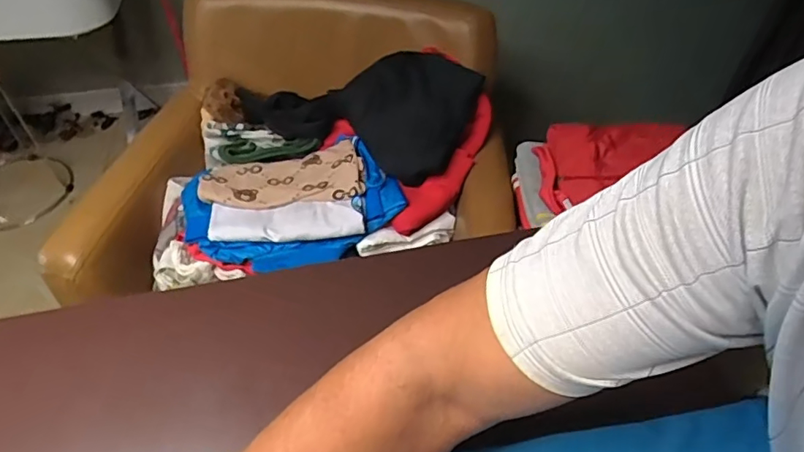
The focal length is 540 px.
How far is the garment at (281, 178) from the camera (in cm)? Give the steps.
Opposite edges: (199, 199), (363, 164)
Real span ≈ 27.1 cm
Apparent span = √((363 - 199)² + (199 - 164)²) = 168 px
Depth = focal length · real span / apparent span = 540 · 27.1 / 168 = 87.1 cm
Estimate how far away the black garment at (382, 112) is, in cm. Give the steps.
Opposite edges: (237, 90), (443, 171)
Real span ≈ 37.7 cm
Apparent span = √((443 - 237)² + (171 - 90)²) = 221 px
Depth = focal length · real span / apparent span = 540 · 37.7 / 221 = 92.1 cm
